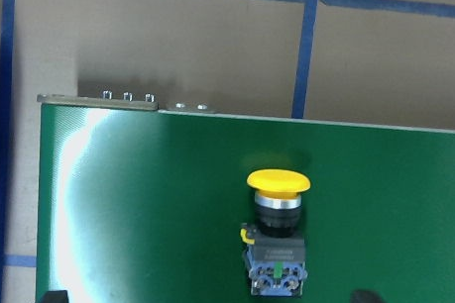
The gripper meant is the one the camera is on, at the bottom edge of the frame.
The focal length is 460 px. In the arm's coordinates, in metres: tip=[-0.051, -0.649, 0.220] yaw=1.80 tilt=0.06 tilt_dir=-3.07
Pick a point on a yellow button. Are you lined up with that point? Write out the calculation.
Yellow button: pixel (273, 182)
Where the gripper would land: (196, 204)
Offset right in the picture: about 0.050 m
Offset up in the picture: about 0.017 m
Picture right, in the arm's axes = (cos(yaw), sin(yaw)) = (cos(1.80), sin(1.80)) = (-0.227, 0.974)
Picture up, in the arm's axes = (-sin(yaw), cos(yaw)) = (-0.974, -0.227)
Move = offset right * picture right + offset up * picture up = 0.050 * (-0.227, 0.974) + 0.017 * (-0.974, -0.227) = (-0.028, 0.045) m
Goal = tip + move = (-0.051, -0.649) + (-0.028, 0.045) = (-0.079, -0.604) m
Length of the move = sqrt((-0.028)^2 + 0.045^2) = 0.053 m
Lined up (within 0.02 m)? 0.053 >= 0.02, so no
